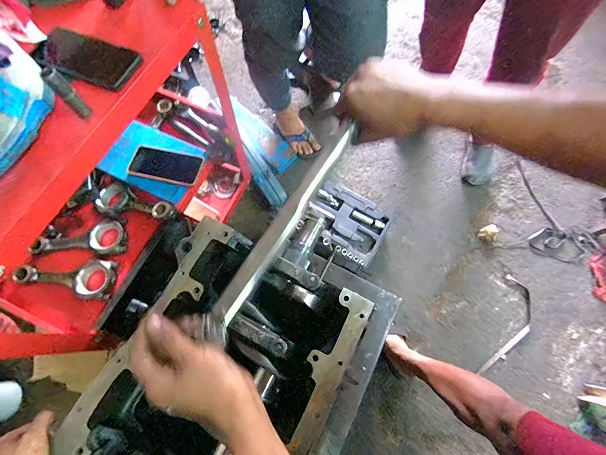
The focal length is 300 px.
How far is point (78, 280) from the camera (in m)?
0.652
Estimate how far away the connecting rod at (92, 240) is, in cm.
69.9
